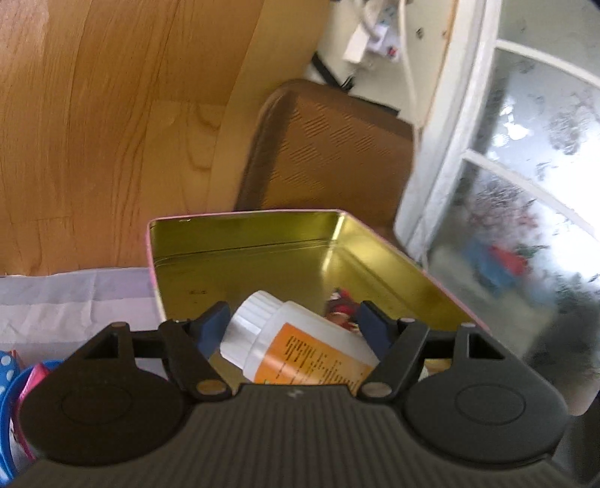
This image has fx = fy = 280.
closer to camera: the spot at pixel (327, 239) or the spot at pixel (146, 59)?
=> spot at pixel (146, 59)
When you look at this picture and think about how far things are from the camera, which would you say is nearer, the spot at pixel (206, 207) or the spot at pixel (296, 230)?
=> spot at pixel (206, 207)
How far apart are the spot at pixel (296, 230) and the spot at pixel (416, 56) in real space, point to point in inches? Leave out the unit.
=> 15.9
